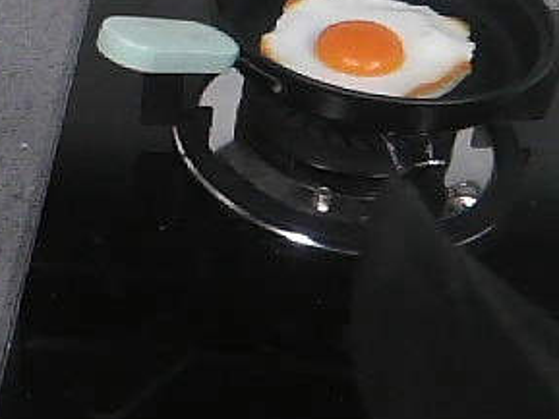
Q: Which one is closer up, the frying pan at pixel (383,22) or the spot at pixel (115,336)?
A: the spot at pixel (115,336)
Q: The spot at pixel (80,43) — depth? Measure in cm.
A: around 54.2 cm
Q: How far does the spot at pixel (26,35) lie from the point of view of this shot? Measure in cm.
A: around 54.7 cm
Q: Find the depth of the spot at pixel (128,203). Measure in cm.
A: around 44.9 cm
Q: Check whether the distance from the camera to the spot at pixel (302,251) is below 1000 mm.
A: yes
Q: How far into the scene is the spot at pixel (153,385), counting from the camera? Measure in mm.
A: around 376 mm
